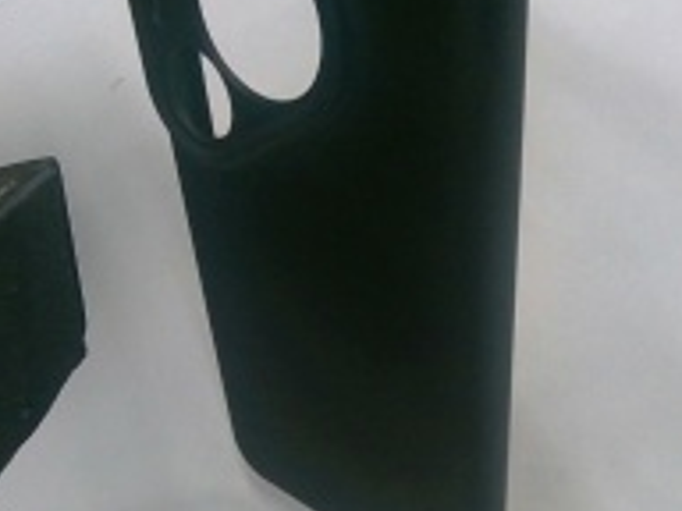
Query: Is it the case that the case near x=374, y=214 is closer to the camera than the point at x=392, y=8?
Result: no
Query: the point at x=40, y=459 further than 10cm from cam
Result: yes
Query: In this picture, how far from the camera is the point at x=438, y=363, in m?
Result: approx. 0.137m
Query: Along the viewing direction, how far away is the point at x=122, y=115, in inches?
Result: approx. 14.0in
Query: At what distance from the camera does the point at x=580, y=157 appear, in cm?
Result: approx. 25.5cm
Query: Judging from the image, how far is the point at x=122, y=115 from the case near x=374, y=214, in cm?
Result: approx. 25.8cm
